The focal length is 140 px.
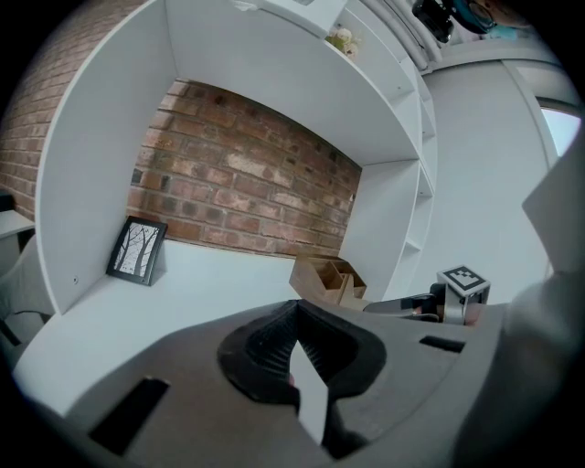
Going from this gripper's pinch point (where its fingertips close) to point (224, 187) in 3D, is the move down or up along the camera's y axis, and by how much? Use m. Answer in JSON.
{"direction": "up", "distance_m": 0.187}

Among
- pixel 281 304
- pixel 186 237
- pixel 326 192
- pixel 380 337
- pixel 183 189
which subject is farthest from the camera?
pixel 326 192

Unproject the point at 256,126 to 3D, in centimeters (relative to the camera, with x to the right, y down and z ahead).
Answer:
(-11.9, -33.8, 36.7)

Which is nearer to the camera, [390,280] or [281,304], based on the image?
[281,304]

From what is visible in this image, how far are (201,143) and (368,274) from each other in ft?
2.131

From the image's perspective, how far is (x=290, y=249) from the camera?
523 mm

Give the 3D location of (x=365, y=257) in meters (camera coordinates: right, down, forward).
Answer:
(0.240, 0.083, 0.433)

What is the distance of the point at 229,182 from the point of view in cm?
37.8

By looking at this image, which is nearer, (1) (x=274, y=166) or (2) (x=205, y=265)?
(2) (x=205, y=265)

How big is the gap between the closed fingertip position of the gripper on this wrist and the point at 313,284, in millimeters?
251

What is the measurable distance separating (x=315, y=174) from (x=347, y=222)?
11.24 inches

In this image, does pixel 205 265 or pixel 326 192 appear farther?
pixel 326 192

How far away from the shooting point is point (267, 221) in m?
0.459

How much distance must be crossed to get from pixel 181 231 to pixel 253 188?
0.841ft

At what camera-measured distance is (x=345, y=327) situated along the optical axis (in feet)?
0.210

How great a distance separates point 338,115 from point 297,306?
16.57 inches

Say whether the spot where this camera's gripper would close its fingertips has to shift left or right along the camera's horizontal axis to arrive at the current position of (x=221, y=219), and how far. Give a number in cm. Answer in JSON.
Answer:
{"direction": "left", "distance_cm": 22.8}

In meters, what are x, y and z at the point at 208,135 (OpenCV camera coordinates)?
(-0.248, -0.283, 0.315)

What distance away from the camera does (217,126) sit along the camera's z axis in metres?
0.318

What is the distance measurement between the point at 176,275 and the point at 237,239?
20.5 centimetres

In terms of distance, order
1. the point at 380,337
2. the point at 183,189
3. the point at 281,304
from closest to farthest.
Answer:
the point at 380,337, the point at 281,304, the point at 183,189

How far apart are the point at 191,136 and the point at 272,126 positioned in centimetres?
25.5

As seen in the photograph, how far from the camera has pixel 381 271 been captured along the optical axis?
372 millimetres

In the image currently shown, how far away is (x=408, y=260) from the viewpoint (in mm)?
506

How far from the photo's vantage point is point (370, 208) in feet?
1.470

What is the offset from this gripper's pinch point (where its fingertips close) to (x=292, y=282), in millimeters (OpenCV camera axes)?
(-14, 111, 326)

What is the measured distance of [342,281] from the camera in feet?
1.241
